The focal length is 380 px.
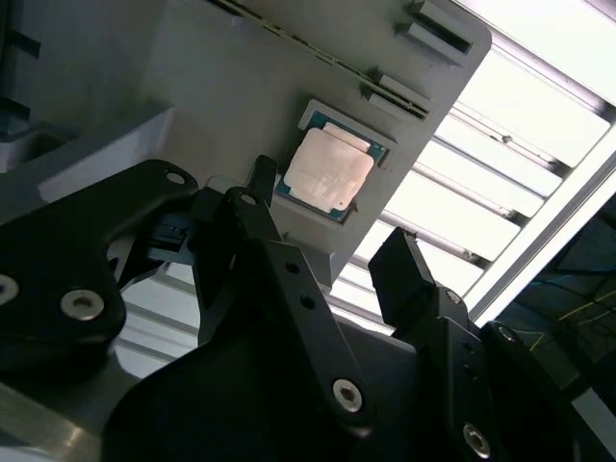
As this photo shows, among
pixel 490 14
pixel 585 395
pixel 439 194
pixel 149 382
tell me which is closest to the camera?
pixel 149 382

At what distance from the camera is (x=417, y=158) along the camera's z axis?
23.3 cm

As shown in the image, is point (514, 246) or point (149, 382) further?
point (514, 246)

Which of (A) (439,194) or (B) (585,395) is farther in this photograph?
(B) (585,395)

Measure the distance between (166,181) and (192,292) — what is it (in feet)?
0.665

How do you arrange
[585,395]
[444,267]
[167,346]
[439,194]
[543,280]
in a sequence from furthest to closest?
[585,395], [543,280], [167,346], [444,267], [439,194]

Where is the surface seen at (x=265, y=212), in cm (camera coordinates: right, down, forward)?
(-1.2, -0.5, 11.0)

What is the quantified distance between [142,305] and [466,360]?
268 millimetres

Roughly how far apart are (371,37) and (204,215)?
150 mm

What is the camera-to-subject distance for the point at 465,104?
0.223 meters

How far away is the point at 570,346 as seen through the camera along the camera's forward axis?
127.3 cm

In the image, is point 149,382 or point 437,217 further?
point 437,217

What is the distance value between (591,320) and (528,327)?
0.222m

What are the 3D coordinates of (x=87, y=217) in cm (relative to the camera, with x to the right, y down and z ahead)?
(-4.5, -0.2, 7.8)

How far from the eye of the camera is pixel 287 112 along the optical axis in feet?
0.723

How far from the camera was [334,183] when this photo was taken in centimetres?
22.5

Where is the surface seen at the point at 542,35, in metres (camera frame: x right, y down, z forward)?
(0.129, -0.106, 0.207)

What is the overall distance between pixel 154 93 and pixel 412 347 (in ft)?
0.649

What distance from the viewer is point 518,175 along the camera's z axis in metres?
0.245

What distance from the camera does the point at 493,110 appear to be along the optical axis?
8.87 inches

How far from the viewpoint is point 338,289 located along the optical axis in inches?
11.30

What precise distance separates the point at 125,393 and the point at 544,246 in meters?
0.286

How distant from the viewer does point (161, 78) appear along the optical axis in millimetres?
212
